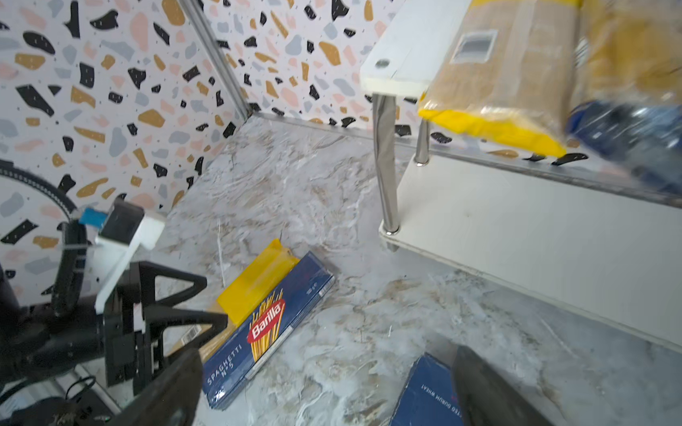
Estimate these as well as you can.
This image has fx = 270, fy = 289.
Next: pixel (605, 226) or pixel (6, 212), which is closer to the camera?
pixel (605, 226)
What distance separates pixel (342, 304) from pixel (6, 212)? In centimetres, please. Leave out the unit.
65.8
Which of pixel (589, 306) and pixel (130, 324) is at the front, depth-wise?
pixel (130, 324)
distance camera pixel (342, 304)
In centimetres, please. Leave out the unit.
49.4
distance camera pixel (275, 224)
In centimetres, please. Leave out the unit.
61.8
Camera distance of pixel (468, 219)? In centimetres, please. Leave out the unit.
46.6
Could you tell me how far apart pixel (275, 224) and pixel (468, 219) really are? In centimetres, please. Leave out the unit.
39.6
